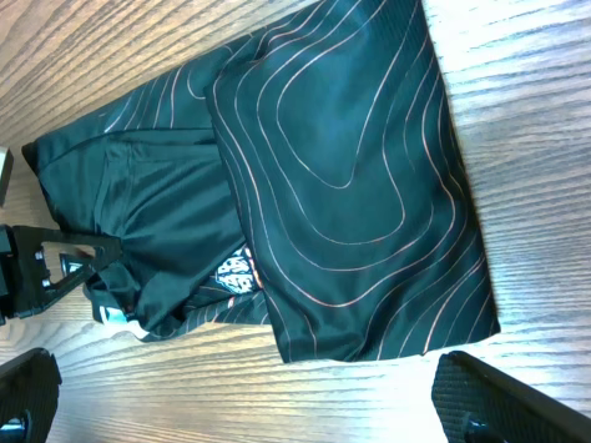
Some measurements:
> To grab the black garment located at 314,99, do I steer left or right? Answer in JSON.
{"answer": "right"}
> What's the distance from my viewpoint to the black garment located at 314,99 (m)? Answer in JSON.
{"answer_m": 0.220}
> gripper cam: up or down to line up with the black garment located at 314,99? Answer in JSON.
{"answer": "up"}
